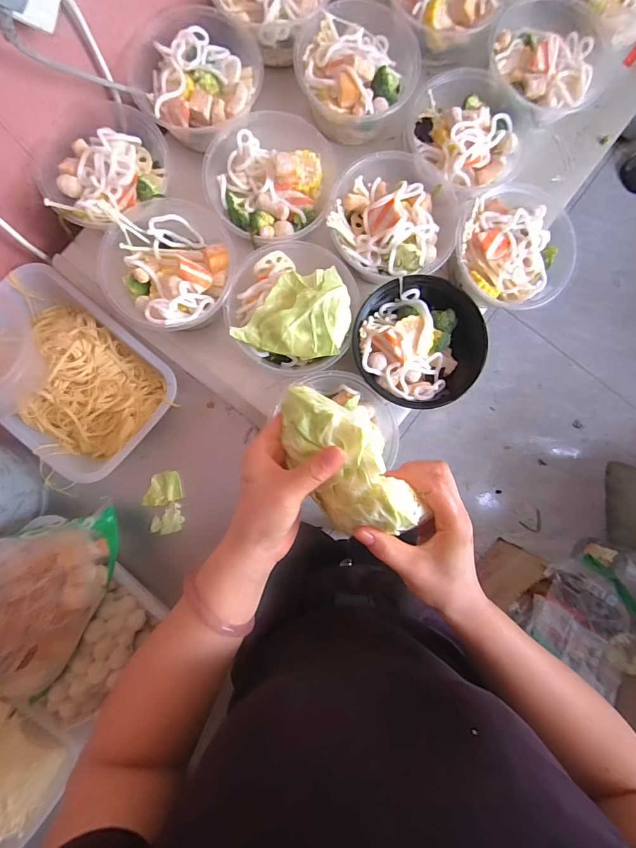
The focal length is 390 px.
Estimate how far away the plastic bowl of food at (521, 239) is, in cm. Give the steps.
Endpoints: (513, 183), (513, 311)
Actual size ≈ 17.2 cm
Apparent size = 311 − 183 = 128 px
Distance = focal length × actual size / apparent size = 390 × 17.2 / 128 = 52.4 cm
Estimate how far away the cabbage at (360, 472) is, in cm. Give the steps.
Endpoints: (299, 385), (389, 534)
Actual size ≈ 14.0 cm
Apparent size = √((389 − 299)² + (534 − 385)²) = 174 px
Distance = focal length × actual size / apparent size = 390 × 14.0 / 174 = 31.4 cm
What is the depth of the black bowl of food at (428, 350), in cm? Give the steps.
Endpoints: (352, 341), (488, 341)
Actual size ≈ 17.6 cm
Apparent size = 488 − 352 = 136 px
Distance = focal length × actual size / apparent size = 390 × 17.6 / 136 = 50.5 cm
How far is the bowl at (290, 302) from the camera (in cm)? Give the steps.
Endpoints: (225, 305), (357, 305)
Actual size ≈ 16.8 cm
Apparent size = 357 − 225 = 132 px
Distance = focal length × actual size / apparent size = 390 × 16.8 / 132 = 49.6 cm
